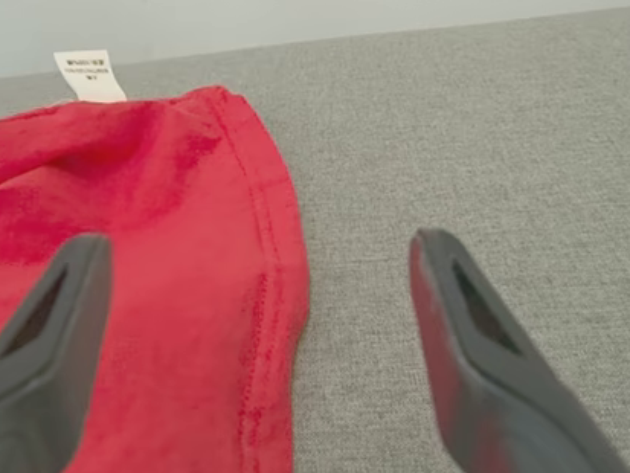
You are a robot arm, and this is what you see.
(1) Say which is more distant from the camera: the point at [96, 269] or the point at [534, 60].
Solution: The point at [534, 60].
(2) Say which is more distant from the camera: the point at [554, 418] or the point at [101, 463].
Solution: The point at [101, 463].
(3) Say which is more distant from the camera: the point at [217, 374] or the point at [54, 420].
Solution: The point at [217, 374].
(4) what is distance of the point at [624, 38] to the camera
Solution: 42.5 cm.
